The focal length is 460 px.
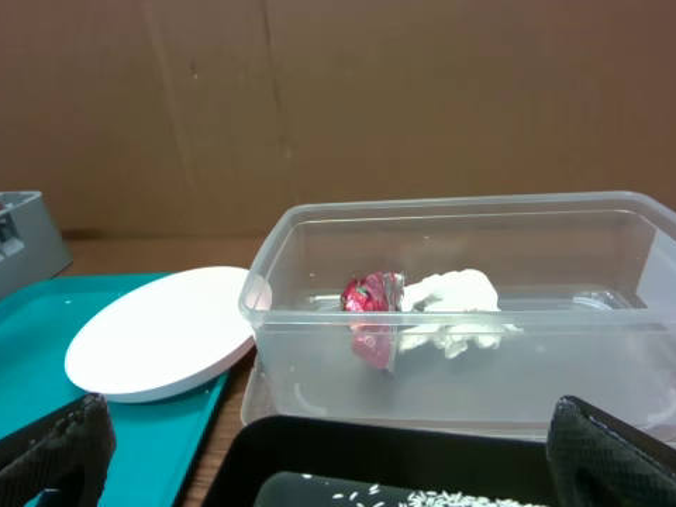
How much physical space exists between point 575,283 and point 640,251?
0.07 meters

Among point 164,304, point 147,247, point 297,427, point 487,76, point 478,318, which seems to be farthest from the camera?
point 147,247

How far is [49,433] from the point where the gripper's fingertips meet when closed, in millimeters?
50

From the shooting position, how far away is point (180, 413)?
1.140 feet

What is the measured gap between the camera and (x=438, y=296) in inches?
15.70

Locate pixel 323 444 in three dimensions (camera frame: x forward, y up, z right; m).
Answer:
(0.278, -0.116, -0.009)

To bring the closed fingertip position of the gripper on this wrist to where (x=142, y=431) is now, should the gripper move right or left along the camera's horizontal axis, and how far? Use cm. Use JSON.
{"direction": "left", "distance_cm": 14.3}

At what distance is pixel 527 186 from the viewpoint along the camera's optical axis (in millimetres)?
579

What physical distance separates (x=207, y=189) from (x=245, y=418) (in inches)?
15.39

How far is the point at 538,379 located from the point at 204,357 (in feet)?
0.86

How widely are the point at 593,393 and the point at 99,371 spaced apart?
37.1 centimetres

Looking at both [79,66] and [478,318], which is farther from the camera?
[79,66]

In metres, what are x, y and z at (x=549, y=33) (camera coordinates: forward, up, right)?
(0.497, 0.240, 0.231)

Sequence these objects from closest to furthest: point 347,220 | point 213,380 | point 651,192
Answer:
point 213,380
point 347,220
point 651,192

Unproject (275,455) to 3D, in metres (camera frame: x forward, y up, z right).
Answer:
(0.286, -0.127, -0.039)

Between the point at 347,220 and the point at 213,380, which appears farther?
the point at 347,220

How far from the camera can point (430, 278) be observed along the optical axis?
1.364 ft

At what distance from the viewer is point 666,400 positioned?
276mm

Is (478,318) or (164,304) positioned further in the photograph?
(164,304)

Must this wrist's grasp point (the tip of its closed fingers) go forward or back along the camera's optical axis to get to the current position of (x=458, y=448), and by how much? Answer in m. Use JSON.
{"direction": "forward", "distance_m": 0.164}

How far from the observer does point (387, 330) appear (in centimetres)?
27.1

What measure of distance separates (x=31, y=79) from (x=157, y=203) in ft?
0.74

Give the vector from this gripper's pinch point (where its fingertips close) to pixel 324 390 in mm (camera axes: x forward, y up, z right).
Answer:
(216, -59, -7)

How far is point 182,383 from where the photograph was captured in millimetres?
343

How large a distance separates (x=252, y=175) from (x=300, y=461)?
0.42 m

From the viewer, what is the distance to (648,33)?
0.48 metres

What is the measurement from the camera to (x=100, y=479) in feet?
0.30
